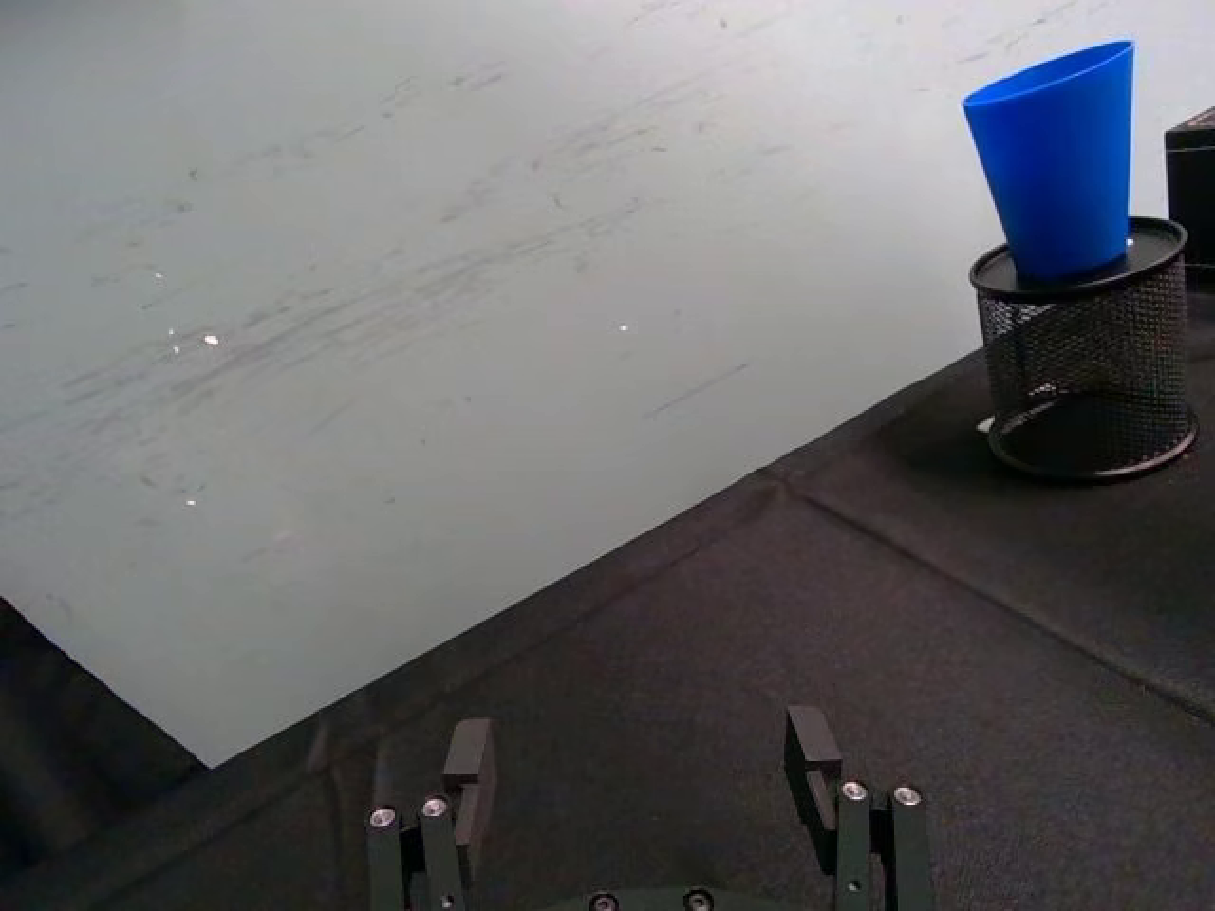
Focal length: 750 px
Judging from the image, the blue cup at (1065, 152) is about 9.7 cm long.
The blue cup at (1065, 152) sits 29.9 cm from the camera.
